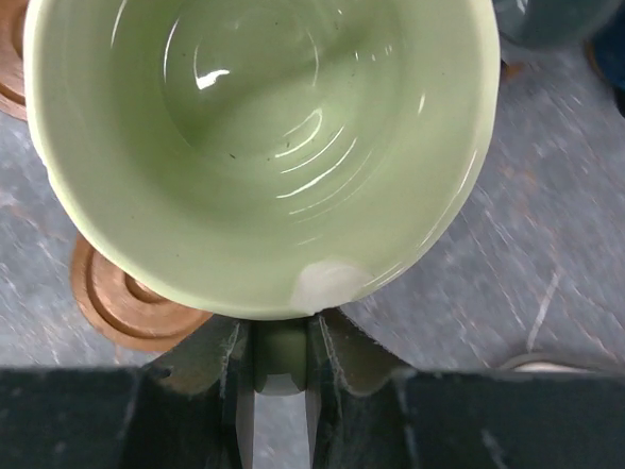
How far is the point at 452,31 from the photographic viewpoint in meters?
0.09

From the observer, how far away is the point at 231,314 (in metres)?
0.10

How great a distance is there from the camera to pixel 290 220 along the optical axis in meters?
0.12

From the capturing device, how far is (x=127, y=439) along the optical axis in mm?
32

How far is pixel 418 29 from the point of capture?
95 millimetres

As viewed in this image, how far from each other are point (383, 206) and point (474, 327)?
0.930ft

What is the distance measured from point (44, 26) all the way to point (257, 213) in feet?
0.22

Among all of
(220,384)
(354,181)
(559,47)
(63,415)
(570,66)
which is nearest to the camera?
(63,415)

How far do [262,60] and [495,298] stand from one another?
0.29 m

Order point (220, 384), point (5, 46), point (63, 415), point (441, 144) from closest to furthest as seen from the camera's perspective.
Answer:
1. point (63, 415)
2. point (220, 384)
3. point (441, 144)
4. point (5, 46)

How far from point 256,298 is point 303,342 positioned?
1.7 centimetres

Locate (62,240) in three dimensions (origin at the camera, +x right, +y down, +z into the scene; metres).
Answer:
(-0.170, 0.004, 0.301)

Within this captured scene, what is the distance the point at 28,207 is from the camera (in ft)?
0.97

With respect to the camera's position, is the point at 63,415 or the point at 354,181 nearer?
the point at 63,415

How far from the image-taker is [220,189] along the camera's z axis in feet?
0.42

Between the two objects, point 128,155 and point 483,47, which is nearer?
point 483,47

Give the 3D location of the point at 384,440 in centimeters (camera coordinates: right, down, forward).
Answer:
(0.6, 1.9, 4.2)

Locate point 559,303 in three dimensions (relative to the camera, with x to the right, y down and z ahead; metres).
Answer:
(0.191, 0.053, 0.365)

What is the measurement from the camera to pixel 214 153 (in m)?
0.13

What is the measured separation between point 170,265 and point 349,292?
0.04m

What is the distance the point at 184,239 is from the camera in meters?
0.11

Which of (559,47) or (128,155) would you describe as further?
(559,47)
